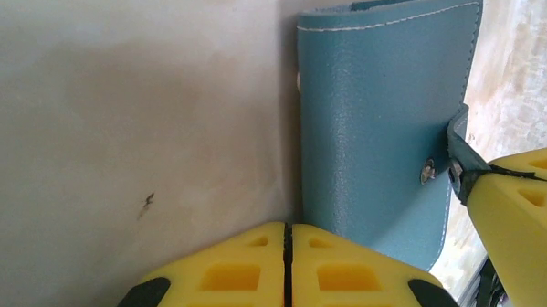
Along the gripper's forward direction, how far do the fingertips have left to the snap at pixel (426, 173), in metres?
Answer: 0.028 m.
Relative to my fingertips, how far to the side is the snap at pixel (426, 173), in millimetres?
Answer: Right: 45 mm.
